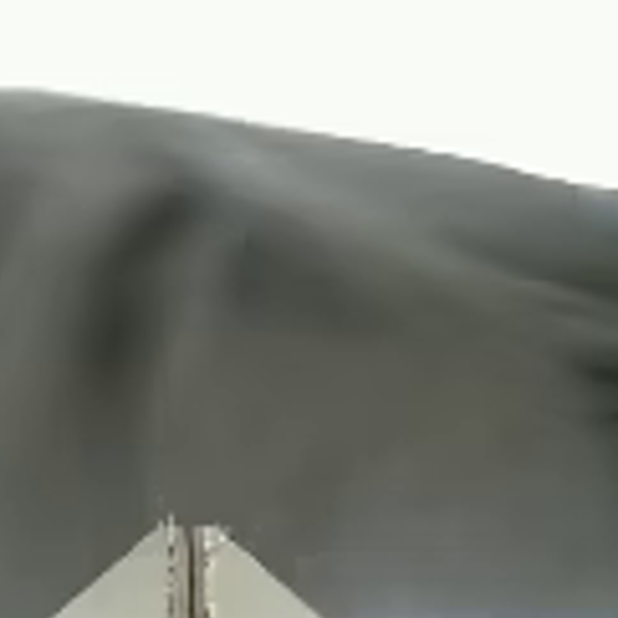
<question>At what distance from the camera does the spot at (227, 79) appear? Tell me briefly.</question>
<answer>From where the picture was taken, the spot at (227, 79) is about 0.355m away.</answer>
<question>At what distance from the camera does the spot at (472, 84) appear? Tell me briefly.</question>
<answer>From where the picture was taken, the spot at (472, 84) is about 0.397m away.</answer>
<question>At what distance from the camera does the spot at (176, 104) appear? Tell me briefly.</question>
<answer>From where the picture was taken, the spot at (176, 104) is about 0.349m away.</answer>
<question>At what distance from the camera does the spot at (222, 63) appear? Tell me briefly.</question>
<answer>From where the picture was taken, the spot at (222, 63) is about 0.353m away.</answer>
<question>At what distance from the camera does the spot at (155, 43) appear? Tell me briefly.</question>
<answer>From where the picture was taken, the spot at (155, 43) is about 0.342m away.</answer>
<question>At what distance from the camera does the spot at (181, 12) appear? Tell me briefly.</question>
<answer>From where the picture was taken, the spot at (181, 12) is about 0.344m away.</answer>
